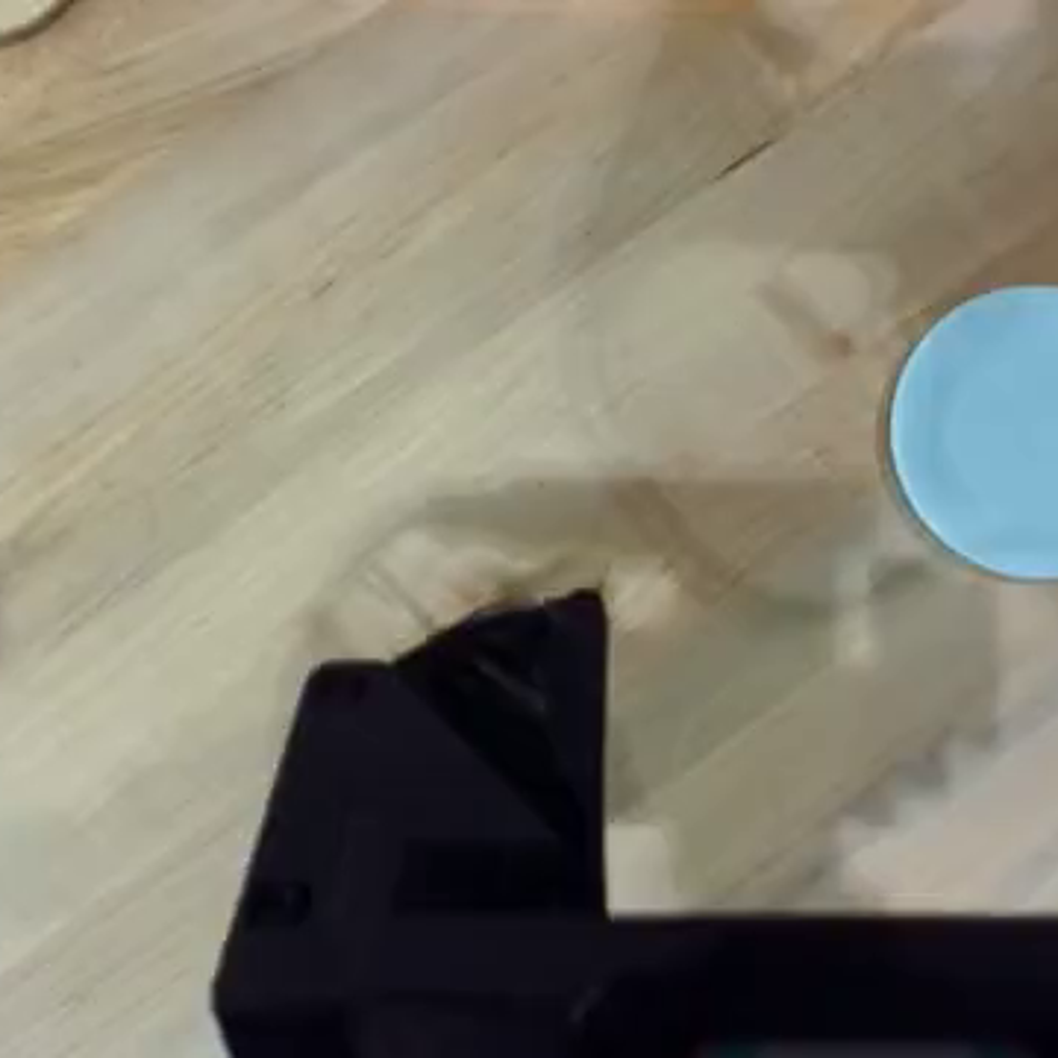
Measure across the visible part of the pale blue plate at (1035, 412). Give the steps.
Real size ≈ 11.3 cm
Opposite edges: (1038, 289), (1038, 577)
Size in the image = 577 − 289 = 288 px
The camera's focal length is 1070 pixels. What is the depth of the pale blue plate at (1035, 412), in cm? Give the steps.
Depth = focal length × real size / size in the image = 1070 × 11.3 / 288 = 42.0 cm
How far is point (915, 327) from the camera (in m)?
0.427
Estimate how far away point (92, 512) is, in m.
0.422
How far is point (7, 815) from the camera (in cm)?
41.4
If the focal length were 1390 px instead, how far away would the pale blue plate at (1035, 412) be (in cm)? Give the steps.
Depth = focal length × real size / size in the image = 1390 × 11.3 / 288 = 54.5 cm
